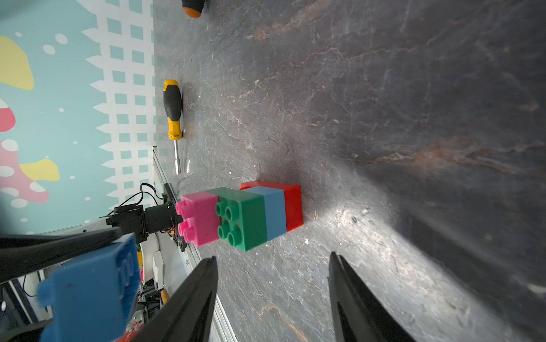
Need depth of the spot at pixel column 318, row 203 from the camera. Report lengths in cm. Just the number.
14.5

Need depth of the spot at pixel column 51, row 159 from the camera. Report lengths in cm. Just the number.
56.3

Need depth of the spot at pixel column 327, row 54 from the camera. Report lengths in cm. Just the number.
12.7

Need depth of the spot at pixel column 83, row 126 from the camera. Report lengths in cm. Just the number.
57.1

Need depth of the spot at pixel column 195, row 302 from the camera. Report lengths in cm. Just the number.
7.6

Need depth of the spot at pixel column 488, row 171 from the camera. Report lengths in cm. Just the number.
7.7

